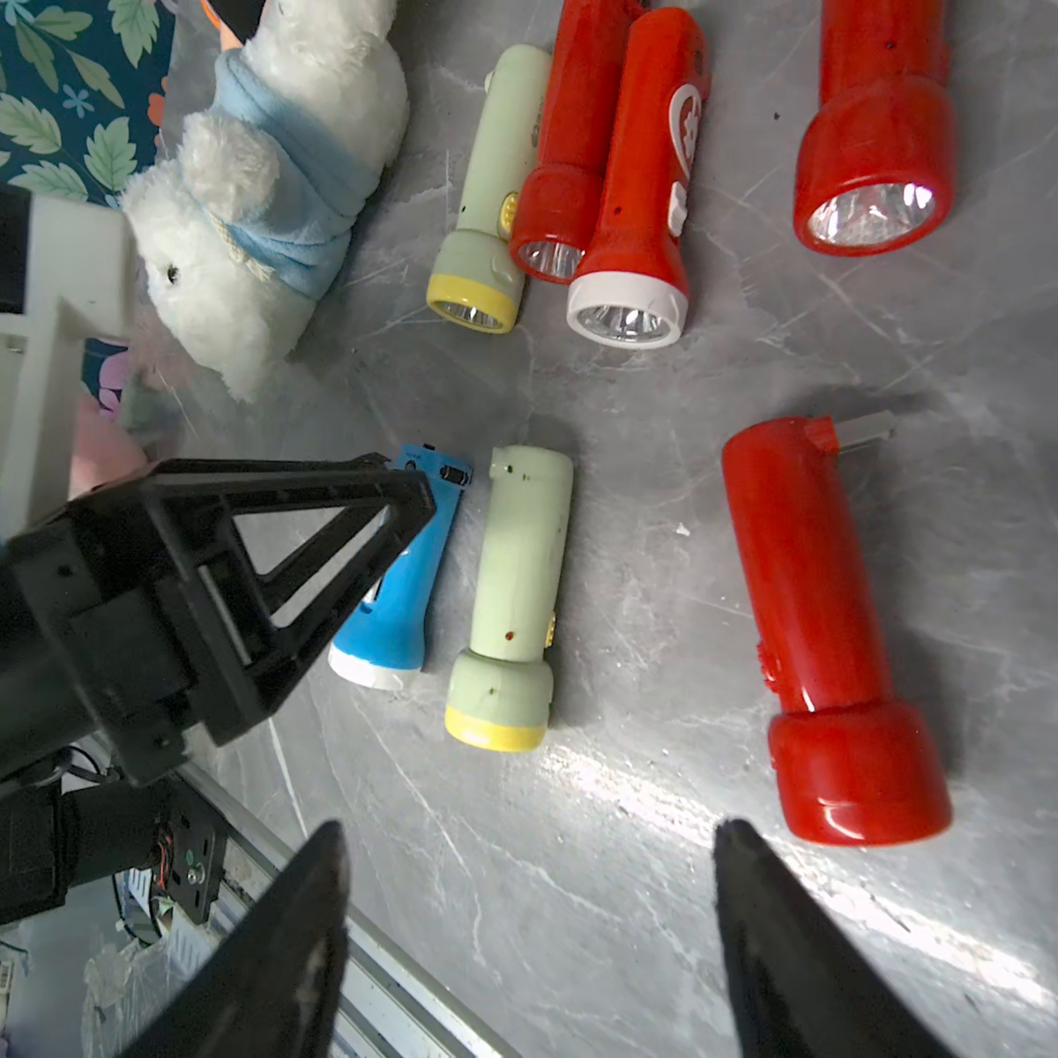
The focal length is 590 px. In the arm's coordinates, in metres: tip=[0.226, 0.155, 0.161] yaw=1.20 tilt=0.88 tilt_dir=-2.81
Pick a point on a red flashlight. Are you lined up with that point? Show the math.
Red flashlight: at (823, 624)
Going straight down, the gripper lands at: (757, 740)
Offset right in the image ≈ 0.022 m
Offset up in the image ≈ 0.034 m
Image right, in the arm's axes = (cos(yaw), sin(yaw)) = (cos(1.20), sin(1.20)) = (0.362, 0.932)
Image up, in the arm's axes = (-sin(yaw), cos(yaw)) = (-0.932, 0.362)
Move = offset right * image right + offset up * image up = 0.022 * (0.362, 0.932) + 0.034 * (-0.932, 0.362) = (-0.024, 0.033) m
Goal = tip + move = (0.226, 0.155) + (-0.024, 0.033) = (0.202, 0.188) m
Length of the move = sqrt((-0.024)^2 + 0.033^2) = 0.041 m
Lined up (within 0.02 m)? 0.041 >= 0.02, so no
